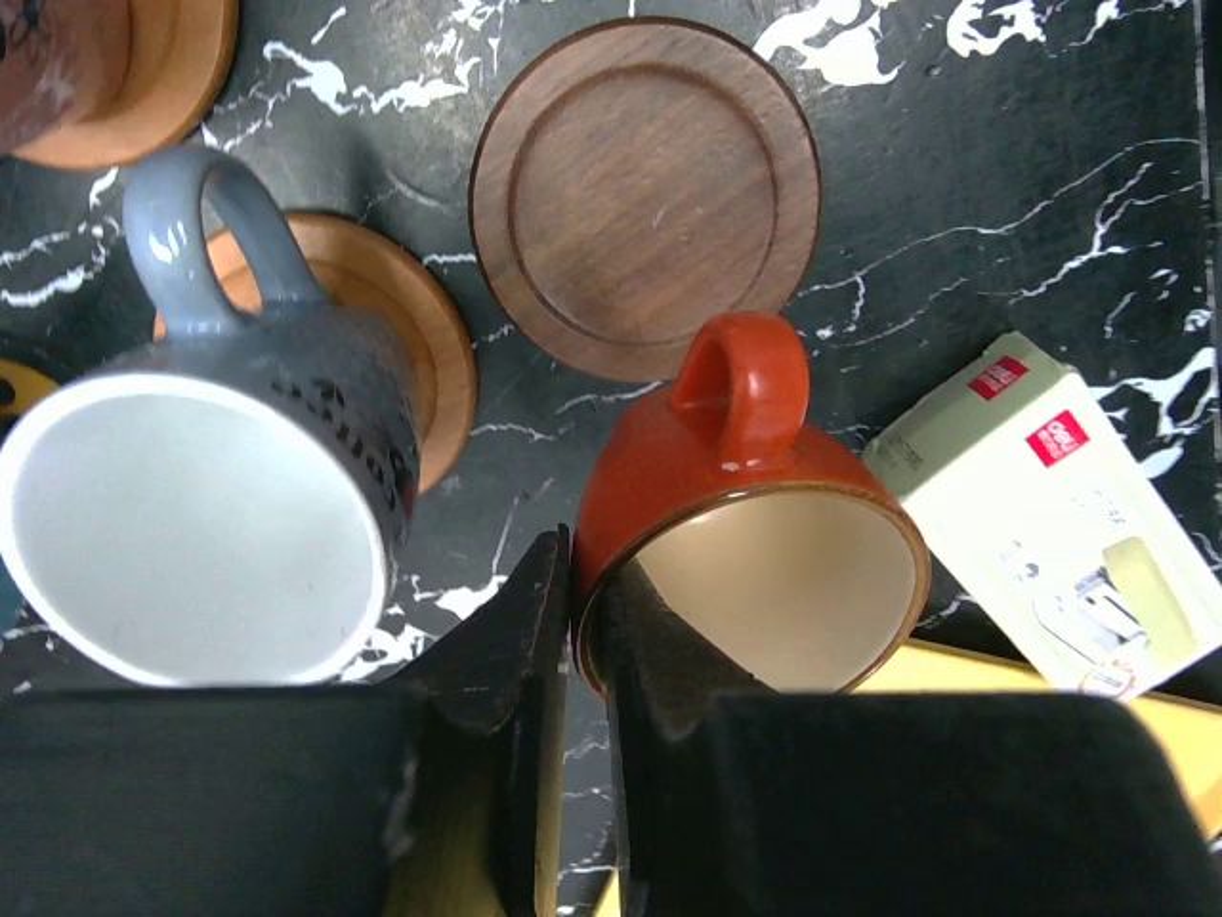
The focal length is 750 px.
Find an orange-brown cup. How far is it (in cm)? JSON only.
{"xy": [760, 530], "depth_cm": 14.5}
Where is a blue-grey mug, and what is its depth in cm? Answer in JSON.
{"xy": [205, 514], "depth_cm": 15.7}
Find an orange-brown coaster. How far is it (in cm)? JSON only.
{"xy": [184, 39], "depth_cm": 17.2}
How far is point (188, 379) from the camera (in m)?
0.118
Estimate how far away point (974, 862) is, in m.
0.030
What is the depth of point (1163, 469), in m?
0.233
